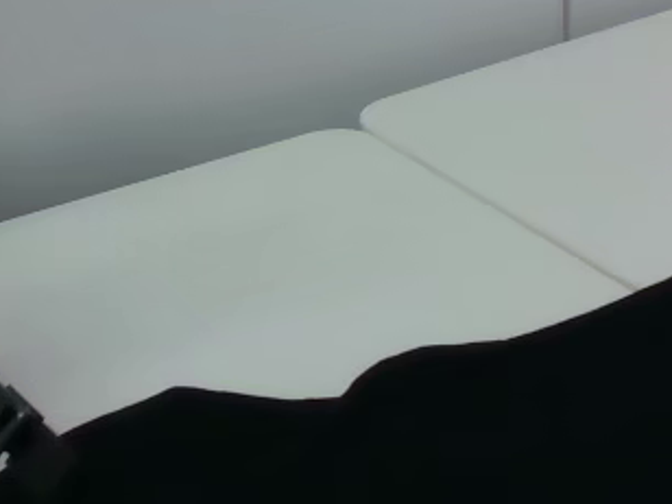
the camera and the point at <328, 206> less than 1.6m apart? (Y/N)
Y
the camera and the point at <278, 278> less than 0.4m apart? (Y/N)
N
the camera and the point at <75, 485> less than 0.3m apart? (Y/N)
N
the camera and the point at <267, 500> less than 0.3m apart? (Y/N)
N
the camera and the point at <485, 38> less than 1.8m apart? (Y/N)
Y
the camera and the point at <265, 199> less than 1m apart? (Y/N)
Y
